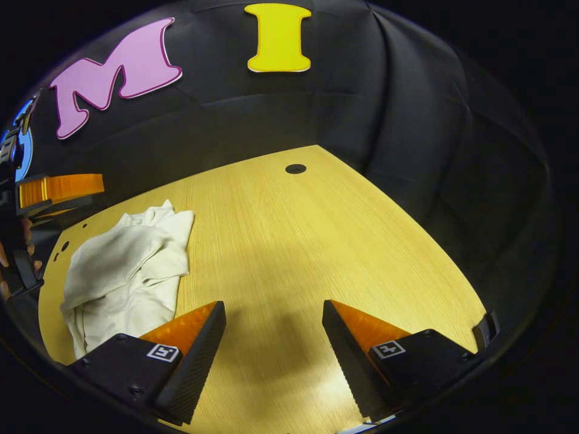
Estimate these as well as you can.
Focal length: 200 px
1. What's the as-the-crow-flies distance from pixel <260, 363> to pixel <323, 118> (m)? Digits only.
0.678
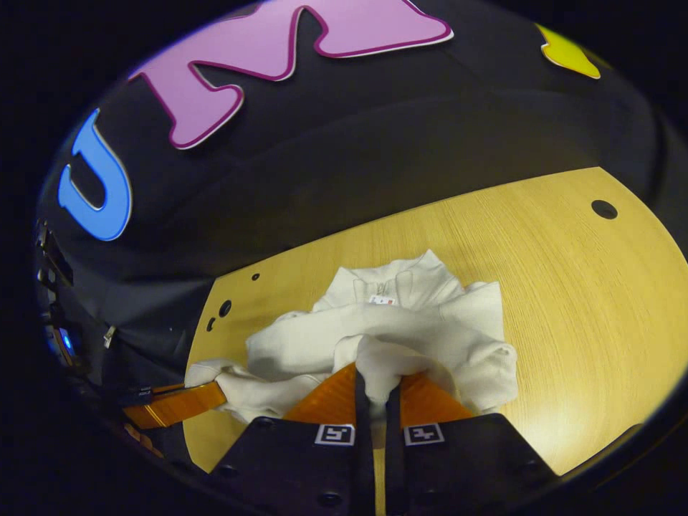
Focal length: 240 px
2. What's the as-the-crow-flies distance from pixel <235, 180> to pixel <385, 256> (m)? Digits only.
0.286
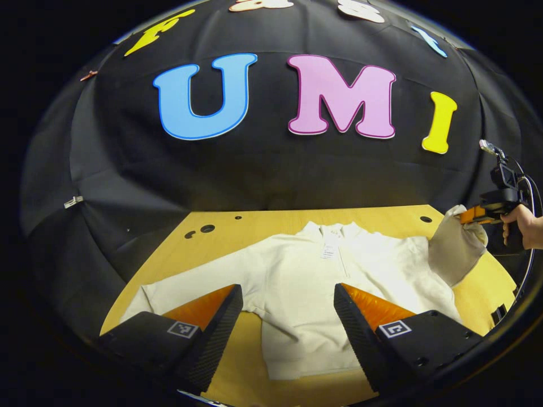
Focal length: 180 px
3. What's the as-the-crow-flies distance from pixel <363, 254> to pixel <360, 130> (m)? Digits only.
0.401
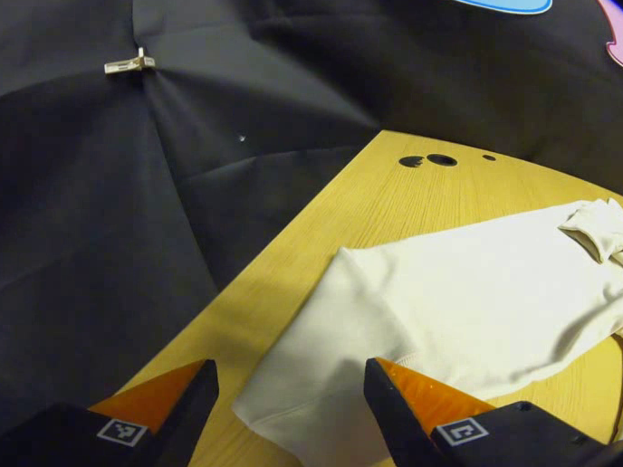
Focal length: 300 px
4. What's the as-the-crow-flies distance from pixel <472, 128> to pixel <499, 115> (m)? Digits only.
0.072
